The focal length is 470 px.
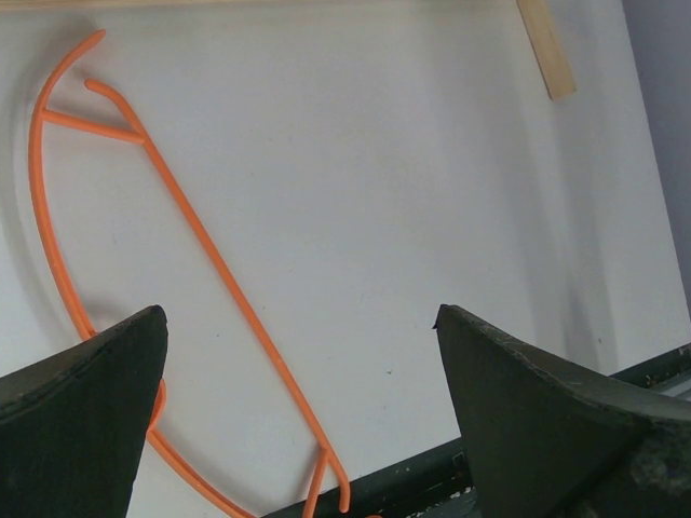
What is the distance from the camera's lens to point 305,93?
1.205 ft

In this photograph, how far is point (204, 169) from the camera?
31.3 cm

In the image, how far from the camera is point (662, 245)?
0.650m

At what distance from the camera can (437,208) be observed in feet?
1.408

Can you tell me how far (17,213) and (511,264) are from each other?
1.370ft

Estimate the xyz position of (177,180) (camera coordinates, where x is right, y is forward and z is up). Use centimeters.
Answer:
(-11.2, 30.1, 5.2)

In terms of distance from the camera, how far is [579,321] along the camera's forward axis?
522 millimetres

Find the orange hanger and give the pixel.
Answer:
(204,243)

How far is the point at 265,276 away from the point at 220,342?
0.182ft

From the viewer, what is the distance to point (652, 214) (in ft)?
2.125

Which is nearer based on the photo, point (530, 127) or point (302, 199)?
point (302, 199)

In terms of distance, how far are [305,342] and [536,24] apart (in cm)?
45.9

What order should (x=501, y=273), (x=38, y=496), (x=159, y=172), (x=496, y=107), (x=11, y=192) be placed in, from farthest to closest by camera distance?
(x=496, y=107) → (x=501, y=273) → (x=159, y=172) → (x=11, y=192) → (x=38, y=496)

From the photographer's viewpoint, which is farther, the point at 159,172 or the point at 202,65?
the point at 202,65

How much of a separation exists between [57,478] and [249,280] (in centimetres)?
24.2

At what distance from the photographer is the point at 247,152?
333mm

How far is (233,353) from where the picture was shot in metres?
0.306

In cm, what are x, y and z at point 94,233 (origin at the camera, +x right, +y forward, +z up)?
(-15.2, 26.8, 1.5)
